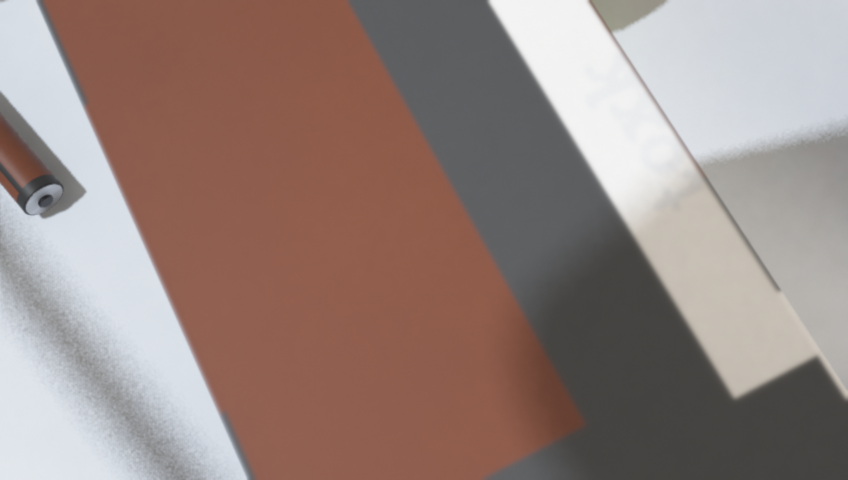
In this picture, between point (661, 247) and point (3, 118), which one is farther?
point (3, 118)

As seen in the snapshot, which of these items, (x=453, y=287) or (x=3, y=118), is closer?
(x=453, y=287)

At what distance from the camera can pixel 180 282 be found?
0.119 metres

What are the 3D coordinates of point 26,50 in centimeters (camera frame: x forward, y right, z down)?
(37.3, -13.4, -6.4)

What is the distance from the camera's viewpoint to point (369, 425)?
4.45 inches

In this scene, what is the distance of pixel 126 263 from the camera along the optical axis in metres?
0.345

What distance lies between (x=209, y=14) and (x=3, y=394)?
9.27 inches

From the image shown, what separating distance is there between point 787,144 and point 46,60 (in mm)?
247

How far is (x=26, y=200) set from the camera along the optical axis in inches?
13.35

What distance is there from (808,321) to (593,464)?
0.805 ft

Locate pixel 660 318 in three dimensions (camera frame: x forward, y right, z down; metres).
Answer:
(0.117, 0.025, 0.008)

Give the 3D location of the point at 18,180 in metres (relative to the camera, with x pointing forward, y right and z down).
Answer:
(0.340, -0.125, -0.018)

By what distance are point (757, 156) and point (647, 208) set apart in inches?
9.82

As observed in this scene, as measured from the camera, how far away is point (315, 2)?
0.131 m

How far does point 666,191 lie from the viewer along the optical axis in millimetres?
122

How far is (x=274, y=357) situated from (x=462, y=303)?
0.81 inches

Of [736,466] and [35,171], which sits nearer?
[736,466]

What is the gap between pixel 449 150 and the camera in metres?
0.124

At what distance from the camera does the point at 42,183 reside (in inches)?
13.39

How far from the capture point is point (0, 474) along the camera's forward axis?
0.322m
